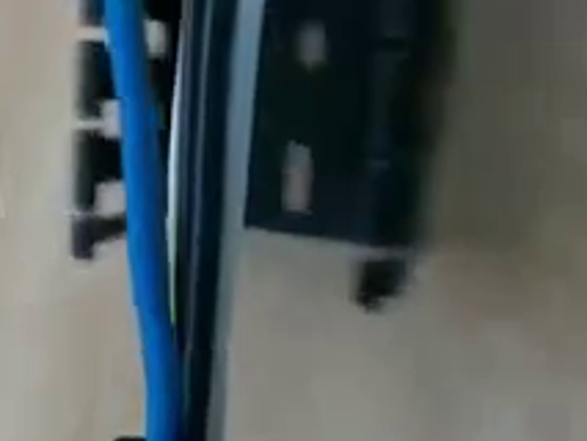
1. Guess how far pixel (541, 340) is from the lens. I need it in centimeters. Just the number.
17.4
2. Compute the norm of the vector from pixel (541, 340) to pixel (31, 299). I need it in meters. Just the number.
0.108
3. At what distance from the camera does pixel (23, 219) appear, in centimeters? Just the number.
20.1
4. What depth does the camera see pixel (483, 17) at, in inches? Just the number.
6.7
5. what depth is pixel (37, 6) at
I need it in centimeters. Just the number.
19.3
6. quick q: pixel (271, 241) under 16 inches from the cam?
Yes.
